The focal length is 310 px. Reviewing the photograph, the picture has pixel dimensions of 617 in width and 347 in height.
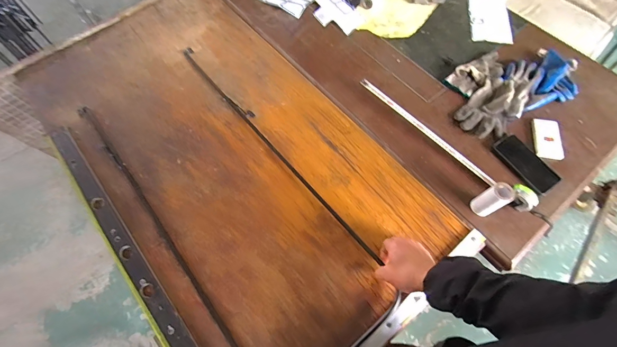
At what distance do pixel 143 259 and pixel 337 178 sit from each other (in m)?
0.472

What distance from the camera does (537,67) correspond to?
0.858 meters

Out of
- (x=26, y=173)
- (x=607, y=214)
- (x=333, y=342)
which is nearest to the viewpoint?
(x=333, y=342)

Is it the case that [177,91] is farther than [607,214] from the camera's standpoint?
No

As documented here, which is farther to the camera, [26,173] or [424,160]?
[26,173]

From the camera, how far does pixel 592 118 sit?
812 mm

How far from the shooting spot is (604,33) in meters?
1.579

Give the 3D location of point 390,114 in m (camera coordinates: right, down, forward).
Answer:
(0.214, -0.154, 0.807)

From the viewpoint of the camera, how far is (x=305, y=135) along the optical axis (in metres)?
0.810

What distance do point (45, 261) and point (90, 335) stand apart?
1.323 feet

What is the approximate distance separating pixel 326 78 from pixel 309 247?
477 millimetres

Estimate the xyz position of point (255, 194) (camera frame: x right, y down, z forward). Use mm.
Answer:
(-127, 51, 743)

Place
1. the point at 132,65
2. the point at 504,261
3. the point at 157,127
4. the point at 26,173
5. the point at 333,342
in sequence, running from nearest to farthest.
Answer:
the point at 333,342
the point at 504,261
the point at 157,127
the point at 132,65
the point at 26,173

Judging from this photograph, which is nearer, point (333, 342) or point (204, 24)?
point (333, 342)

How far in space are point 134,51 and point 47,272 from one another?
1113 millimetres

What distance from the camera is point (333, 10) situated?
0.990 metres

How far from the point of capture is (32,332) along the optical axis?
127.7 cm

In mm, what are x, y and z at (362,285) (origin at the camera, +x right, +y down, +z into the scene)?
(114, 237, 654)

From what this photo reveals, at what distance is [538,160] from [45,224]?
2015mm

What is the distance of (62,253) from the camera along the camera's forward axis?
1410 mm

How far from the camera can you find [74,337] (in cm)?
129.3

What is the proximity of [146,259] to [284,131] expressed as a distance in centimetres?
43.9

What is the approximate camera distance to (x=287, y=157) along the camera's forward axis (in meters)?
0.778
